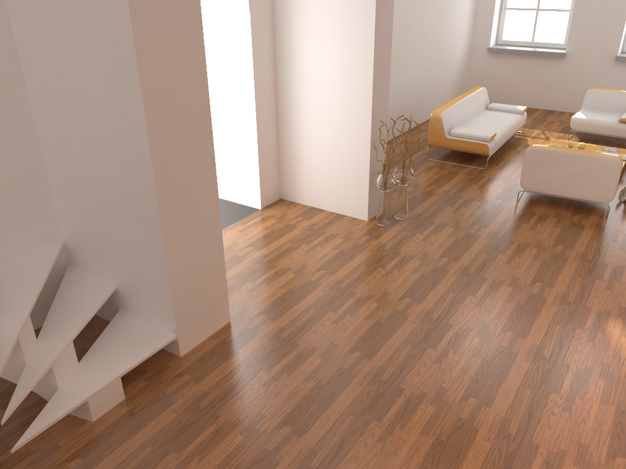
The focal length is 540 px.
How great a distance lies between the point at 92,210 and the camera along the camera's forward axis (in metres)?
3.59

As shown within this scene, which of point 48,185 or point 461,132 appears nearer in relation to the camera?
point 48,185

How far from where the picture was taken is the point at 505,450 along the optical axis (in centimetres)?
293

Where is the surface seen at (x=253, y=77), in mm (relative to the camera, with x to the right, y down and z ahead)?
(-580, -1531, 5272)

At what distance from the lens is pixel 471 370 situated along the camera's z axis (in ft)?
11.5

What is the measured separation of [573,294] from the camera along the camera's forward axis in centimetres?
430

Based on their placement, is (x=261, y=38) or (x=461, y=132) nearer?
(x=261, y=38)

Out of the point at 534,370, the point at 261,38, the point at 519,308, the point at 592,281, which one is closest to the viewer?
the point at 534,370

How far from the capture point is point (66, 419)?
3163 mm

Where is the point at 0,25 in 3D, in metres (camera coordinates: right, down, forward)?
(-1.88, -1.26, 3.26)

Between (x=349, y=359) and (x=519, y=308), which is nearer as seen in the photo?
(x=349, y=359)

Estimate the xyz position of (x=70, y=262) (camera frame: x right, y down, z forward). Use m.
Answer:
(-1.80, 0.21, 4.03)

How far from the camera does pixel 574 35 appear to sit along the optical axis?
911 centimetres

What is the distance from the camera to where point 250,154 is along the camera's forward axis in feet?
18.6

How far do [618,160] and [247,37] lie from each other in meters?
3.79

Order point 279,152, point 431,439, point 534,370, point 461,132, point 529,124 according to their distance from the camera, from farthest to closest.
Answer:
1. point 529,124
2. point 461,132
3. point 279,152
4. point 534,370
5. point 431,439

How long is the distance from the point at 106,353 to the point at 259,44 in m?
3.25

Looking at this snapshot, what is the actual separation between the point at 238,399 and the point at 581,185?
13.7ft

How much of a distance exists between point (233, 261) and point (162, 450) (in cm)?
211

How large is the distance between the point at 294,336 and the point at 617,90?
6.88m

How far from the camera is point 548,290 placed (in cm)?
435

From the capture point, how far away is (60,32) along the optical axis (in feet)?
10.1

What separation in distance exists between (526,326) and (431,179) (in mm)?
3041
